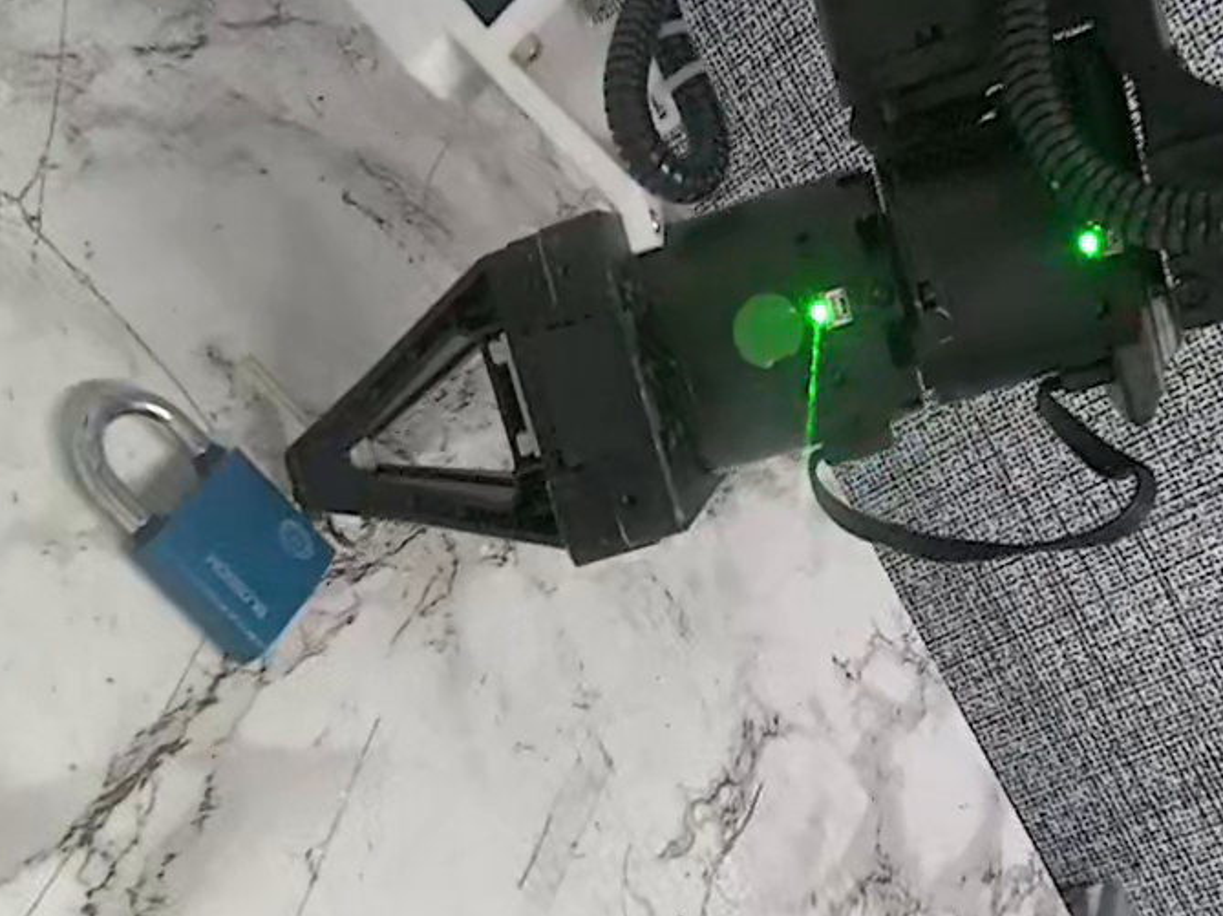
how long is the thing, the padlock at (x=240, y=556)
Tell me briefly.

The estimate for the length of the padlock at (x=240, y=556) is 6.8cm.

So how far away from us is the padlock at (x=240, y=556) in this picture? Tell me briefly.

The padlock at (x=240, y=556) lies at roughly 28.0cm from the camera.

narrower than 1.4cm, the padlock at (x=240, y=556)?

No

